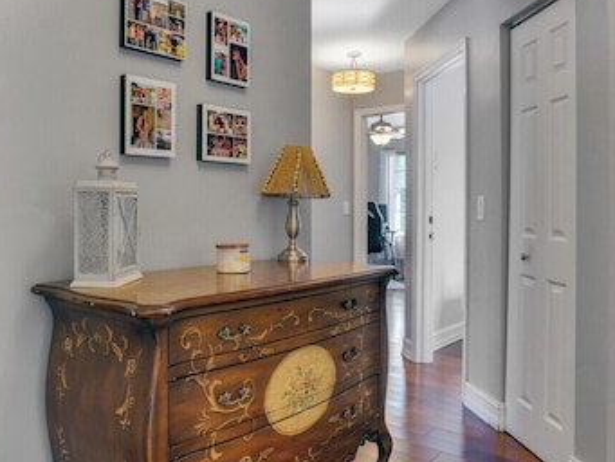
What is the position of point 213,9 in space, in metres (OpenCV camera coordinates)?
(-0.36, -0.85, 2.16)

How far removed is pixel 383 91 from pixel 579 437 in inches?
161

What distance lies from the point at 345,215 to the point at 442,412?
9.81 ft

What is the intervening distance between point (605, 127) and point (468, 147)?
4.13ft

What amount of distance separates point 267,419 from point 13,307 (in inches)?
31.1

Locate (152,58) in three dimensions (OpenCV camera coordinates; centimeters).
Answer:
(-53, -59, 193)

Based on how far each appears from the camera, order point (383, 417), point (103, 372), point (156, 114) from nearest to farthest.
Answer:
point (103, 372), point (156, 114), point (383, 417)

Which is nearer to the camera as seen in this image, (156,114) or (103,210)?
(103,210)

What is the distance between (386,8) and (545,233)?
1.90m

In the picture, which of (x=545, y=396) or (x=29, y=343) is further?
(x=545, y=396)

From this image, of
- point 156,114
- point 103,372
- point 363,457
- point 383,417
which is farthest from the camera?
point 363,457

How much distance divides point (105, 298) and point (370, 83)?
12.9 feet

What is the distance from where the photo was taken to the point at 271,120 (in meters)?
2.47

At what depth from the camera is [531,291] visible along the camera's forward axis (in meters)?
2.97

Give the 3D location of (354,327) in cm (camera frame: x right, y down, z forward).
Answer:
(15, 33, 209)

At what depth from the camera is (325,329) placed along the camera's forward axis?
1927 millimetres

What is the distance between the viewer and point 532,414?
2.95 metres

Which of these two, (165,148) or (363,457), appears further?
(363,457)

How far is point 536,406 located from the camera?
2.92 metres

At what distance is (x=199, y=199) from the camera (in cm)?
214

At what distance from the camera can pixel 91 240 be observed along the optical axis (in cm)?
155

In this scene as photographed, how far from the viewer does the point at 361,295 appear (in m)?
2.11

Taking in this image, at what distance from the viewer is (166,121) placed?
6.45 feet
